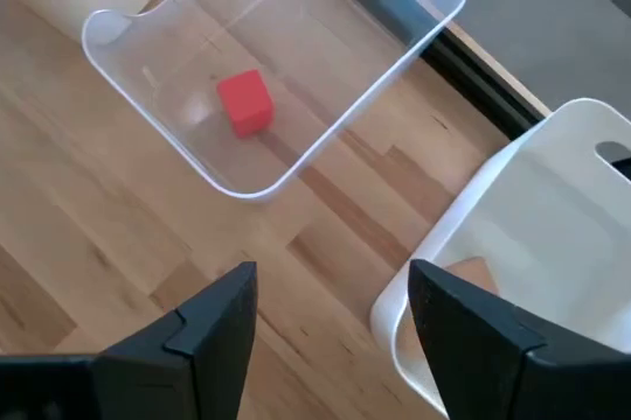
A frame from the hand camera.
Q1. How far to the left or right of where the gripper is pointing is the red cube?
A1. left 1.9 in

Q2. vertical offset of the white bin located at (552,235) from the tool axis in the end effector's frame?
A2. down 2.4 in

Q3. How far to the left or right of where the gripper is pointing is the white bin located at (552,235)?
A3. right 7.1 in

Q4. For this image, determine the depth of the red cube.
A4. ~10.0 in

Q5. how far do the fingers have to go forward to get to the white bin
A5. ~6.6 in

